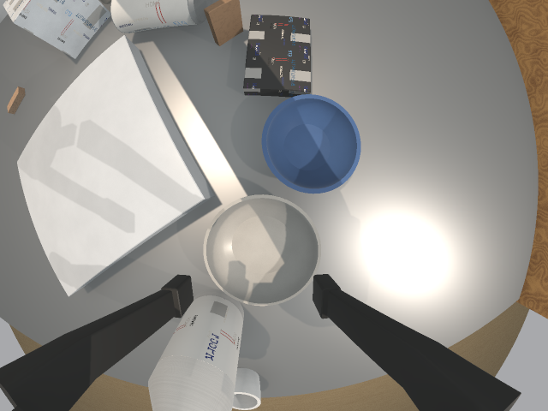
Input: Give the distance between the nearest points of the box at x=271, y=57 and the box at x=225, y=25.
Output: 0.9 cm
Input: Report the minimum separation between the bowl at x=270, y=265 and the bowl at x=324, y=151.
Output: 1.1 cm
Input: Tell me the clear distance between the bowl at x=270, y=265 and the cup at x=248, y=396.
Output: 13.4 cm
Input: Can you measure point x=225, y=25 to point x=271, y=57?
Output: 6.3 cm
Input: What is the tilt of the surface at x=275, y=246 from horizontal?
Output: 0°
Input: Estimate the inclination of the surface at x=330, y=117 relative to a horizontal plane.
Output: 55°
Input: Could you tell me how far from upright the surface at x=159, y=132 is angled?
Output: 90°
